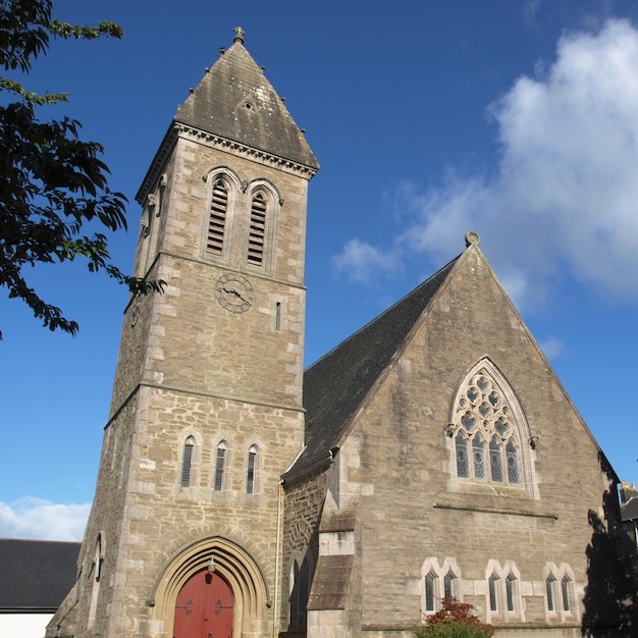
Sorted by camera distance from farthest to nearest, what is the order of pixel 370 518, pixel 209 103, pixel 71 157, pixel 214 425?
pixel 209 103, pixel 214 425, pixel 370 518, pixel 71 157

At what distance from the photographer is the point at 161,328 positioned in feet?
63.6

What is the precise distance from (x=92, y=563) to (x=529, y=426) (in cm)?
1250

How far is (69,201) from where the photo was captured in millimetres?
7953

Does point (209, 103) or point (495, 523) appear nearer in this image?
point (495, 523)

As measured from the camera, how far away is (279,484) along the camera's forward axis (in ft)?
62.7

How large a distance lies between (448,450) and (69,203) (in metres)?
12.1

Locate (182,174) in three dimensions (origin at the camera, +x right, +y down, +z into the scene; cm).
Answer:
(-427, -453, 2191)

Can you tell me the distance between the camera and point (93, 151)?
7.73m

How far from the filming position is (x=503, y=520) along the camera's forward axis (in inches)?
672

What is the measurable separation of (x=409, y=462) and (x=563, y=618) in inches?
211

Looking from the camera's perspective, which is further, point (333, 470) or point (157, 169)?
point (157, 169)

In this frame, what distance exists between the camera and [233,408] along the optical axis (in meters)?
19.4

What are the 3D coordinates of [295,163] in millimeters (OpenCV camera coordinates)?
(-827, -5365, 24094)

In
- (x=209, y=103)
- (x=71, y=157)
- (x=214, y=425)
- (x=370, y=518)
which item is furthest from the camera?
(x=209, y=103)

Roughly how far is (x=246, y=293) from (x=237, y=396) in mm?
3412

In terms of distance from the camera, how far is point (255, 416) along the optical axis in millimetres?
19656

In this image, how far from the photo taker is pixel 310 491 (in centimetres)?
1731

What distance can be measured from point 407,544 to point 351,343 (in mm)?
10704

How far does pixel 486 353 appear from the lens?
1892cm

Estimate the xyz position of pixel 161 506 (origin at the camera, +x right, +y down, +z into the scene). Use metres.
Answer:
(-3.93, 4.66, 17.41)

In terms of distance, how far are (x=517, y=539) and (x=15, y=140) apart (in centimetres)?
1444

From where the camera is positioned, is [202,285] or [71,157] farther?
[202,285]
